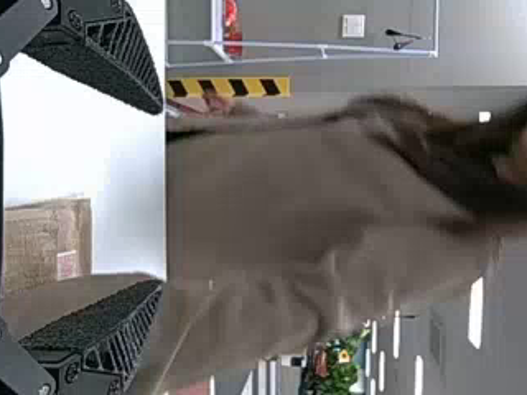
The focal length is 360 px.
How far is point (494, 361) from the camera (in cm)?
352.3
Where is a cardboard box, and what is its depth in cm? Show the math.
Position in the image: (48, 234)
Opposite edges: (46, 201), (46, 282)
Span in pixels = 282 - 201 = 81 px
Actual span ≈ 7.6 cm
Depth = focal length × actual span / span in pixels = 360 × 7.6 / 81 = 33.8 cm
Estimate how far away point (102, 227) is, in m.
0.431
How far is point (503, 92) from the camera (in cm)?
208.0
